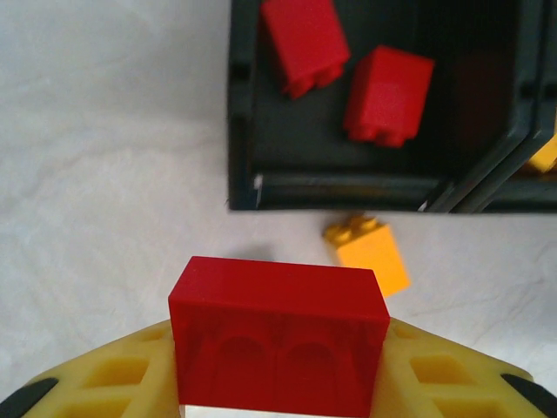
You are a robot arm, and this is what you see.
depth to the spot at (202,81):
19 cm
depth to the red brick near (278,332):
7 cm
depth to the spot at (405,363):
7 cm
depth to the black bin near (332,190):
17 cm
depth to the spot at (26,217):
19 cm
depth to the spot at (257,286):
8 cm
